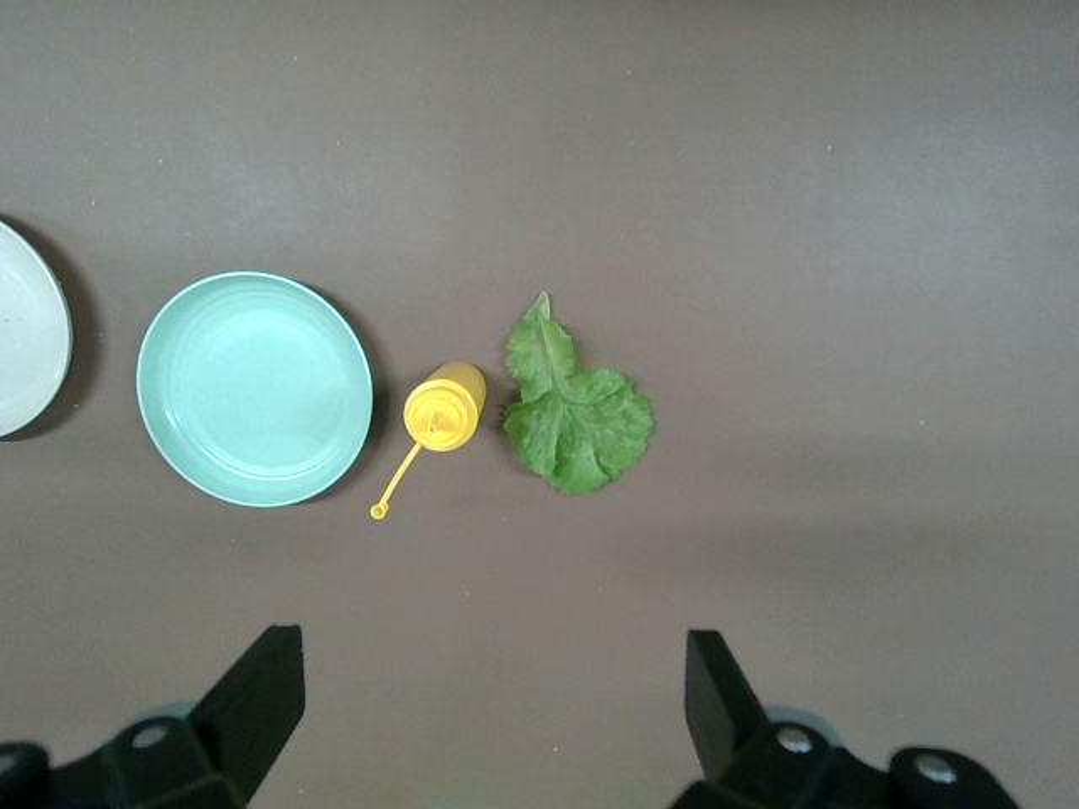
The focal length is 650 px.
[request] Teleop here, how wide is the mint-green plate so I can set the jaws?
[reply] 19.8 cm
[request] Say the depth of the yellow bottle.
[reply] 41.0 cm
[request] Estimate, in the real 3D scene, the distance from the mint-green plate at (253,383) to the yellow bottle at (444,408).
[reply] 24.1 cm
